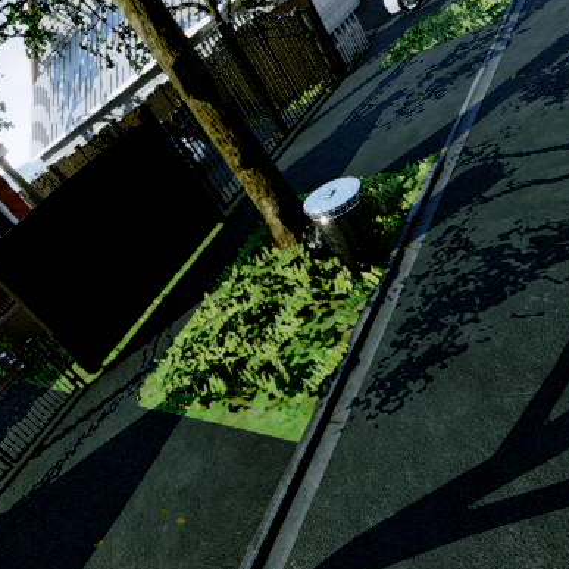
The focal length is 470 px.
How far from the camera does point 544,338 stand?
12.5ft

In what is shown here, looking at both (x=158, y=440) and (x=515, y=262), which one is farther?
(x=158, y=440)

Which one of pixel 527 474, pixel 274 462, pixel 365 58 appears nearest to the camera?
pixel 527 474

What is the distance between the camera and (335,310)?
5355 millimetres

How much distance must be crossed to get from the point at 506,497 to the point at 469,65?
8197mm

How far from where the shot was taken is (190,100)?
5.77 metres

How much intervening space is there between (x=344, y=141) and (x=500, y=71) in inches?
104

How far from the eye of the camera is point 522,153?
5.89 metres

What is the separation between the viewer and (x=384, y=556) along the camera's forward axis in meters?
3.12

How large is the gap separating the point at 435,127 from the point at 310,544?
645cm

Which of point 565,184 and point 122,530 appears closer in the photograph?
point 122,530

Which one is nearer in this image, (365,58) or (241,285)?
(241,285)

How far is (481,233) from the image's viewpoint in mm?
5144

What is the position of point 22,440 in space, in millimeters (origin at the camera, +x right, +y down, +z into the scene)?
(-3628, 2164, 6091)

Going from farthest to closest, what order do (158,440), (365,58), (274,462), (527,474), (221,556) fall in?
(365,58) > (158,440) > (274,462) > (221,556) > (527,474)

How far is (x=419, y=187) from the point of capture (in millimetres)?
6571

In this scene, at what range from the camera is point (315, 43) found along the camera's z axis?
12534 millimetres

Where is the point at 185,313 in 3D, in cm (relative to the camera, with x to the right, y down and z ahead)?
(-151, 44, 699)

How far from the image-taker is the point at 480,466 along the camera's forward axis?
3288 millimetres

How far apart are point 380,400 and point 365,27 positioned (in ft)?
50.4

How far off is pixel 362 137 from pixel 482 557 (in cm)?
736

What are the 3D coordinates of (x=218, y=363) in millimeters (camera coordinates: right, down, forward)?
(-796, 925, 5462)

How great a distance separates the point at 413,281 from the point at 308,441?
6.71 ft
